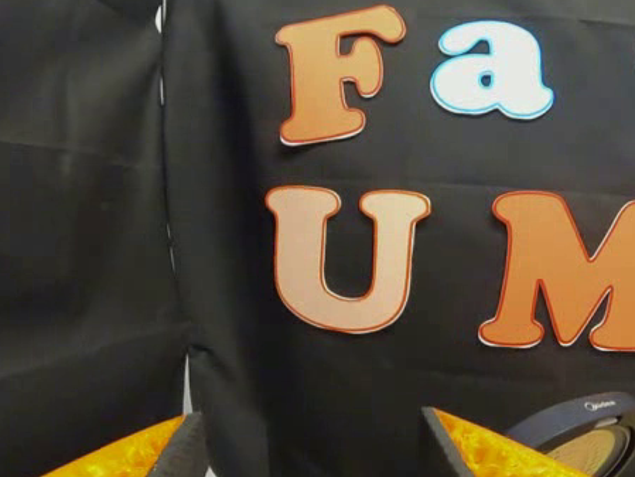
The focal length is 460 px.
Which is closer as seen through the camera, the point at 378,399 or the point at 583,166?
the point at 583,166

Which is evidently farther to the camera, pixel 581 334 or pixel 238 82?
pixel 238 82

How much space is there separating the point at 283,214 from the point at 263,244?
8.7 centimetres

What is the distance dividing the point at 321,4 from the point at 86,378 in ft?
3.17

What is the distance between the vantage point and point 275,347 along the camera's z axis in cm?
96.1

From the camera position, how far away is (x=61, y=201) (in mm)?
668

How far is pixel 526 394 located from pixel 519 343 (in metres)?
0.12

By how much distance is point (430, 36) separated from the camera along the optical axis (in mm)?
795

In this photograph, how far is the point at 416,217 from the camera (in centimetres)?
80.3

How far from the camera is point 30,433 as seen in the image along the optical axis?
0.54 meters

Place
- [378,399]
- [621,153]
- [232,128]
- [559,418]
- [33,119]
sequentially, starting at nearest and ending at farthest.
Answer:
[559,418]
[33,119]
[621,153]
[378,399]
[232,128]

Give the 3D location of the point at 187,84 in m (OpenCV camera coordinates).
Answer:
(-0.295, -0.398, 0.946)

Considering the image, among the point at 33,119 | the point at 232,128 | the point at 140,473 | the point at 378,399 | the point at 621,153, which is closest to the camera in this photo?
the point at 140,473

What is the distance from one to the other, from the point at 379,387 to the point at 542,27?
875 mm

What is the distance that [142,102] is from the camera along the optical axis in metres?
0.88

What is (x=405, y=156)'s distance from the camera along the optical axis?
0.81m

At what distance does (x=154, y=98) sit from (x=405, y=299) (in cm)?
72.6

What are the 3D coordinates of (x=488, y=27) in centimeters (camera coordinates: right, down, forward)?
(34.1, -46.7, 75.7)

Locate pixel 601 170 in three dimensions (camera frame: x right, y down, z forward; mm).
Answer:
(517, -135, 698)

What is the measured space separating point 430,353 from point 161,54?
0.95 metres

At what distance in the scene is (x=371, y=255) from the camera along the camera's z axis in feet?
2.76

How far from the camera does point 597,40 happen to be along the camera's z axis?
69.0cm

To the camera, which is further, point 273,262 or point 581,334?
point 273,262
